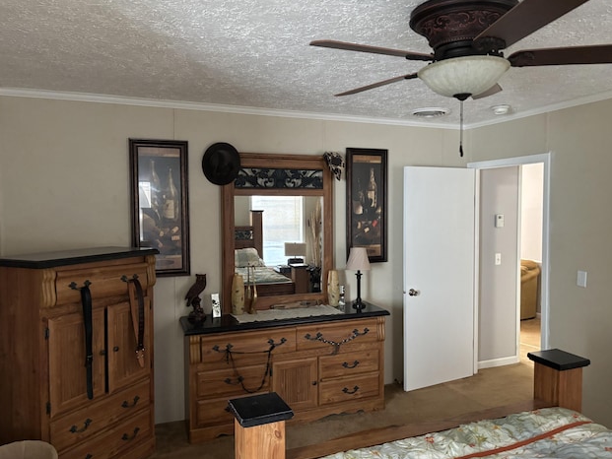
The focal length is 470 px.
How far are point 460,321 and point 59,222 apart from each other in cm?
347

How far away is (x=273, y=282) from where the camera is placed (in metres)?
3.85

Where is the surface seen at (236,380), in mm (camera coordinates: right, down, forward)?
(-497, 1075, 3323)

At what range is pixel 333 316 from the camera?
3611 millimetres

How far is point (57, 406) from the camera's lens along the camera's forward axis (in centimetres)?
248

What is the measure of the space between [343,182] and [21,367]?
2686mm

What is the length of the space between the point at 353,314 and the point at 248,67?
2.03m

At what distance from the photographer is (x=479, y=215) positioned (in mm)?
4630

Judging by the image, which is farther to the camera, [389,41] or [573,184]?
[573,184]

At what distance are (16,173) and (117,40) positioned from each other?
1.49 metres

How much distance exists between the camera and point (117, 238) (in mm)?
3388

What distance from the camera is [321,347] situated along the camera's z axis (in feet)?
11.8

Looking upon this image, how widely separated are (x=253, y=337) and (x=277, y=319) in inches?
9.0

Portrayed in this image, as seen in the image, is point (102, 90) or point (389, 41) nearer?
point (389, 41)

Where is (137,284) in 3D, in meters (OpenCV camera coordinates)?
(-1.06, 0.34, 2.93)

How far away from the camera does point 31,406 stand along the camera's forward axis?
244 cm

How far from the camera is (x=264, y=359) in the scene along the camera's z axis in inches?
134

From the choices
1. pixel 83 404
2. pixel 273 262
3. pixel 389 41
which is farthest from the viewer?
pixel 273 262

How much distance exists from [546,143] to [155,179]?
3.03 metres

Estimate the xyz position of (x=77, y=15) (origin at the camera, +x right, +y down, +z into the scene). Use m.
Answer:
(-0.93, -0.87, 1.89)

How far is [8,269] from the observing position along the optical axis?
2477mm

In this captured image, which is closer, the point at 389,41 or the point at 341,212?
the point at 389,41

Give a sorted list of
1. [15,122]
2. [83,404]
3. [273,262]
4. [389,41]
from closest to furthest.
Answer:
[389,41] < [83,404] < [15,122] < [273,262]
